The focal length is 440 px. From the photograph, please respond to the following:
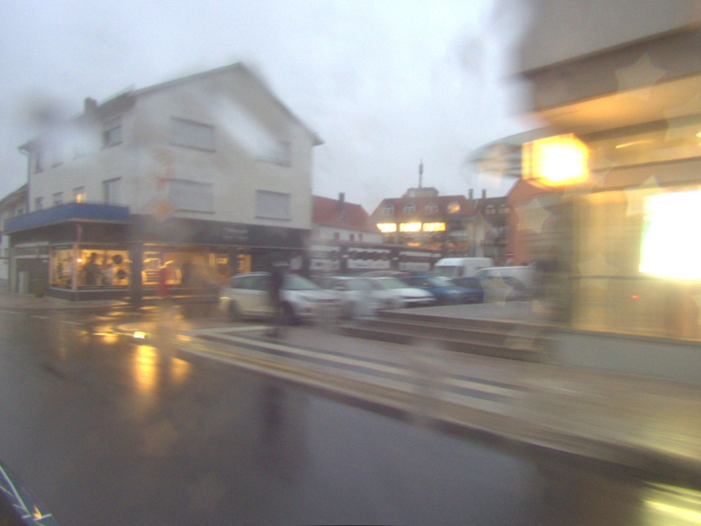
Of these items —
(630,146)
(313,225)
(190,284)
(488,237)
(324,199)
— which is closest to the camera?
(630,146)

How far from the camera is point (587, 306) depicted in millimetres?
6738

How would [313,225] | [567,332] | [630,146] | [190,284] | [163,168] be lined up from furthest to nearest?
[313,225] → [190,284] → [163,168] → [567,332] → [630,146]

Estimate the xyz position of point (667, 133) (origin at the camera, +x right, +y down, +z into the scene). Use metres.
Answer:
(4.77, -1.89, 6.54)

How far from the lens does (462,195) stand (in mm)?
74822

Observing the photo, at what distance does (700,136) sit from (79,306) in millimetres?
23044

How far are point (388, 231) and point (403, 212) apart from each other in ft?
14.3

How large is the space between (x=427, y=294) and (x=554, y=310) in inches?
358

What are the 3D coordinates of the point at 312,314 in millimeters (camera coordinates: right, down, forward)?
(-1045, 1347, 11949)

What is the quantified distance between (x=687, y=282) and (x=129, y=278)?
78.0 ft

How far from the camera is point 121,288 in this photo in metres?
22.9

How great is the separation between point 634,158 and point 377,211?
7347cm

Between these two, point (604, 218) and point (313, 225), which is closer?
point (604, 218)

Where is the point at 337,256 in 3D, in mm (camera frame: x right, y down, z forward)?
(-1100, -567, 36680)

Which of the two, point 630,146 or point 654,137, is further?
point 654,137

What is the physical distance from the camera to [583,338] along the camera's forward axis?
6.69 m

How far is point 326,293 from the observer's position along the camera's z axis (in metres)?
12.5

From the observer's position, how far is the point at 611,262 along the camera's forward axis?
6503 mm

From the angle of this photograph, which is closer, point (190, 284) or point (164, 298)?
point (164, 298)

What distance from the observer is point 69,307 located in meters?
20.2

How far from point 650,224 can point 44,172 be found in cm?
3474

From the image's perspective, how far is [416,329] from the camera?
9.07 meters

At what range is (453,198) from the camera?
7394 centimetres
